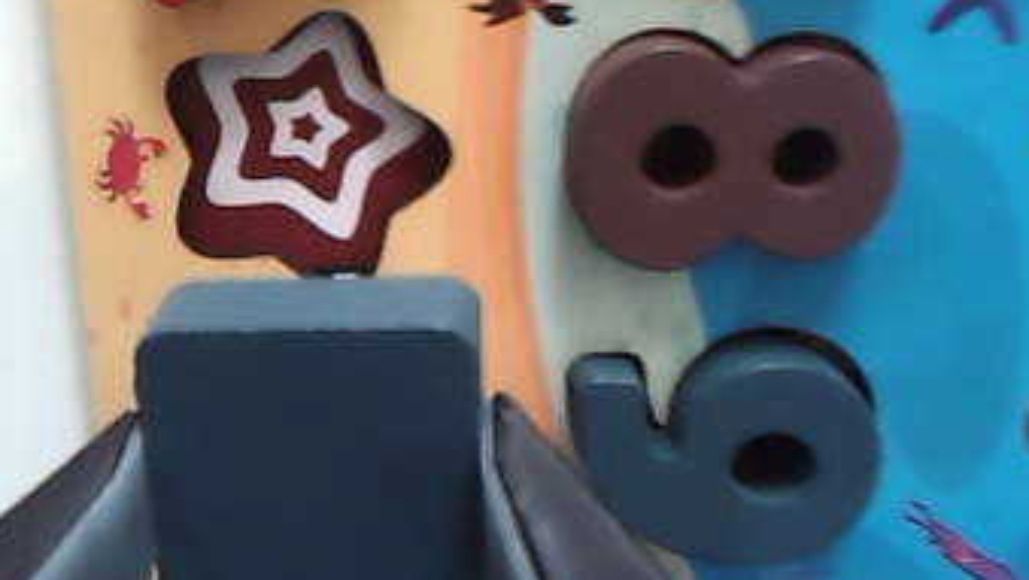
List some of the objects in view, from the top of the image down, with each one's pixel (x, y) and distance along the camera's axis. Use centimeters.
- brown number eight: [678, 150], 16.4 cm
- brown star block: [302, 156], 17.0 cm

